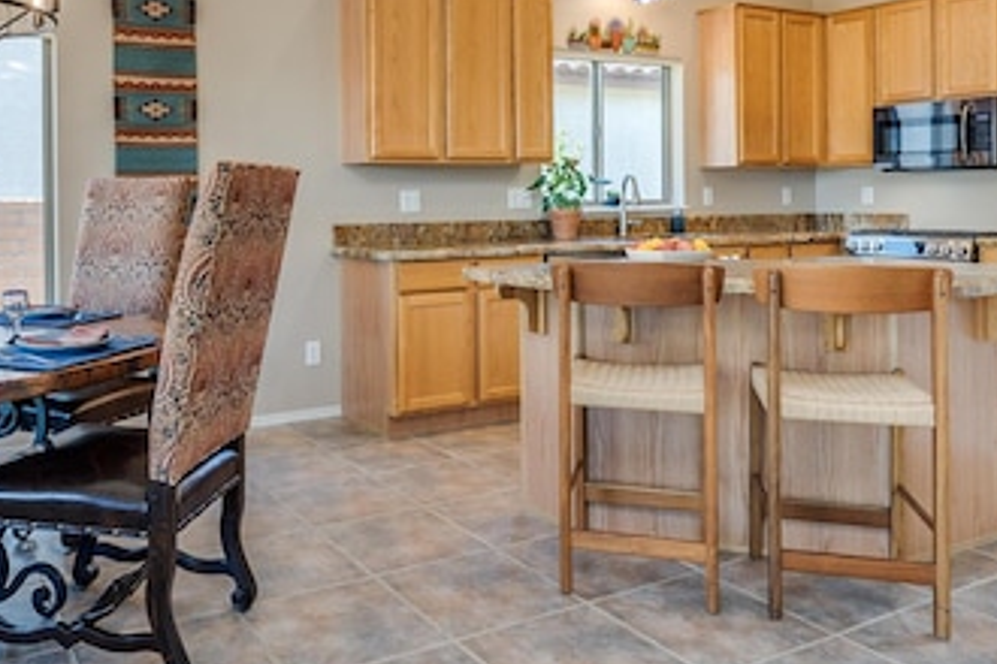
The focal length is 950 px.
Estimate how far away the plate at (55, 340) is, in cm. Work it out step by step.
Edges: (13, 345), (111, 335)
Actual size ≈ 24.9 cm
Apparent size = √((111 - 13)² + (345 - 335)²) = 99 px
Distance from the camera = focal length · actual size / apparent size = 950 · 24.9 / 99 = 238.9 cm
